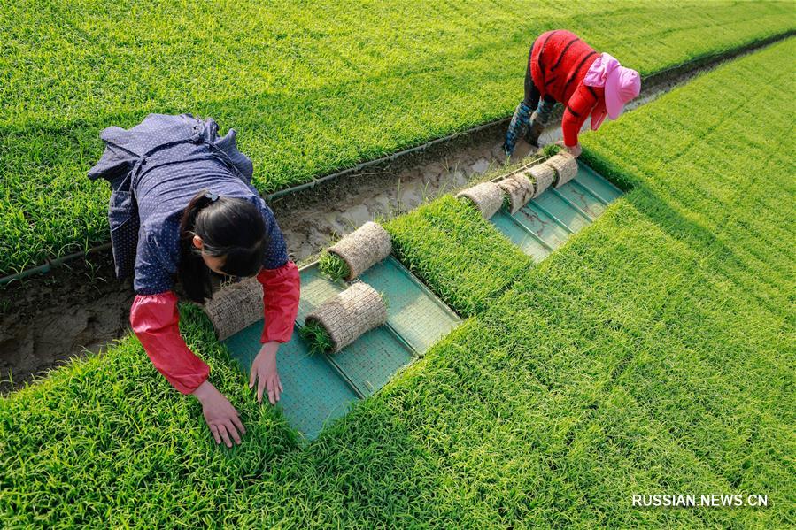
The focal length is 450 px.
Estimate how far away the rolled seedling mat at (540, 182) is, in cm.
480.1
